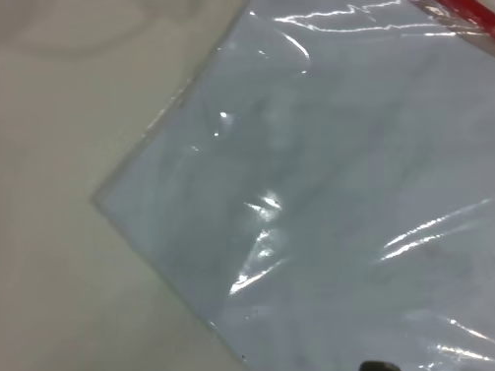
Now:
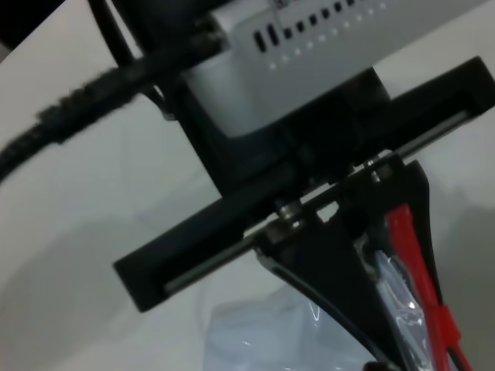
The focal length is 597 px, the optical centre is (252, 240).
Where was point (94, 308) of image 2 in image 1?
[36, 200]
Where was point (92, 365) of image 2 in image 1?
[51, 251]
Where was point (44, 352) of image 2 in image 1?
out of view
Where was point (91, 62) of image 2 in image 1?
out of view
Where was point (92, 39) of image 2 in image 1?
out of view
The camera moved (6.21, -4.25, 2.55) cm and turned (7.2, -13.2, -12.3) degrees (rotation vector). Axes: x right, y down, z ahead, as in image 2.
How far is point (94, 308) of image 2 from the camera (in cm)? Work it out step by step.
In image 1: (36, 200)
Lens distortion: small
With the camera's turn undone = (36, 200) rotated by (-7.2, 13.2, 12.3) degrees = (186, 247)
Shift in x = 186 - 94 = 92 px
Pixels from centre = 186 - 252 = -66 px
Depth = (focal length × move right - pixels from centre × move ahead) / shift = (597 × 6.21 - (-66) × 2.55) / 92 = (3707.37 - (-168.3)) / 92 = 3875.67 / 92 = 42.1 cm
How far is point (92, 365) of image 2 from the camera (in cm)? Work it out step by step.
In image 1: (51, 251)
Lens distortion: small
With the camera's turn undone = (51, 251) rotated by (-7.2, 13.2, 12.3) degrees = (188, 297)
Shift in x = 188 - 92 = 96 px
Pixels from centre = 188 - 252 = -64 px
Depth = (focal length × move right - pixels from centre × move ahead) / shift = (597 × 6.21 - (-64) × 2.55) / 96 = (3707.37 - (-163.2)) / 96 = 3870.57 / 96 = 40.3 cm
